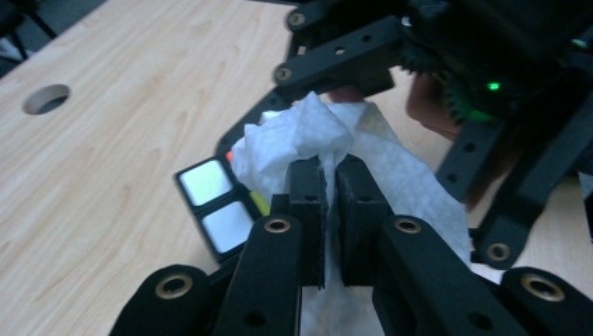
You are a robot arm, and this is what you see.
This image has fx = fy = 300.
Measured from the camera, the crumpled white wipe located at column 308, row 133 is 4 inches away.
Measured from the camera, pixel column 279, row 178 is 4 inches away.
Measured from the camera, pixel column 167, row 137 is 11 inches away.
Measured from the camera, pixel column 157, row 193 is 10 inches away.
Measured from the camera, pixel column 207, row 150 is 11 inches away.
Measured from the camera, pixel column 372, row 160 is 4 inches away.
